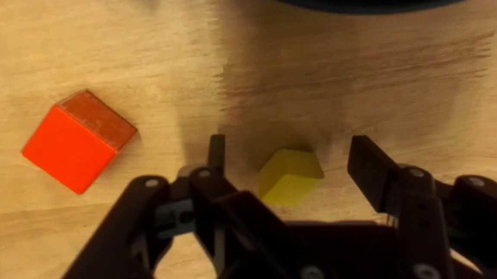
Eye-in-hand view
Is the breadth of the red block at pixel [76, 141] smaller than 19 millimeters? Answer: No.
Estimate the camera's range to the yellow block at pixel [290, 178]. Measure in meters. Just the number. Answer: 0.153
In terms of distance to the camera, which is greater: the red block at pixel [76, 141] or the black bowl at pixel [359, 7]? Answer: red block
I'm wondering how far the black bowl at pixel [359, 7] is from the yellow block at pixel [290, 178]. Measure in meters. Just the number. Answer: 0.088
